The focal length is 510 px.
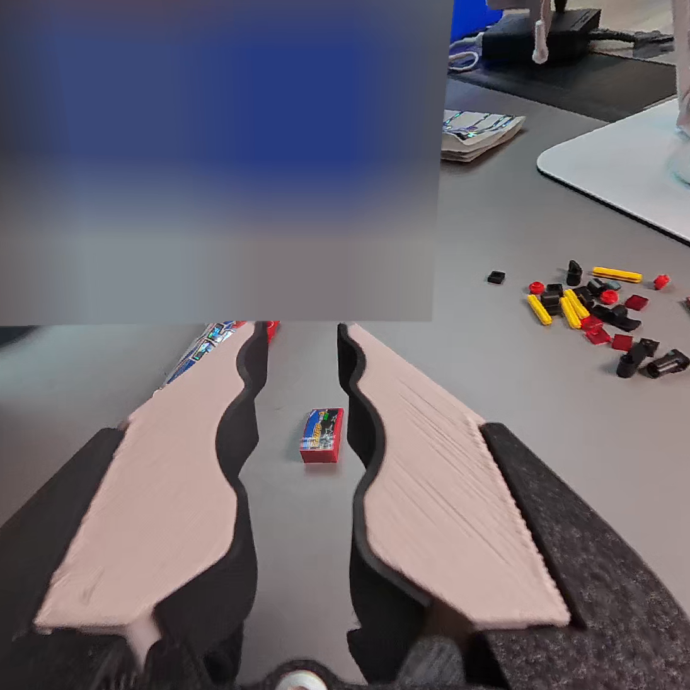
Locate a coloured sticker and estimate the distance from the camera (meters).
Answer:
[321, 435], 0.236 meters

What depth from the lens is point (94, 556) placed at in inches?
2.62

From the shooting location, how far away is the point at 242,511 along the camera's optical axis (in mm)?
75

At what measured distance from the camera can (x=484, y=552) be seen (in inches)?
2.82

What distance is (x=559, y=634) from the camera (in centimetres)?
6.2

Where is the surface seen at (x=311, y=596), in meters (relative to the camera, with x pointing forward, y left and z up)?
(0.188, 0.013, -0.097)

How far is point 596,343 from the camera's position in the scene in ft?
0.853

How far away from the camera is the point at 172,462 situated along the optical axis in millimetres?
83

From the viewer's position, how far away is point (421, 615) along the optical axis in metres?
0.066

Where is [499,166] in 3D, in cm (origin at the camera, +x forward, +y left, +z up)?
(42.1, -11.9, 13.8)

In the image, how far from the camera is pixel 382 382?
108 millimetres
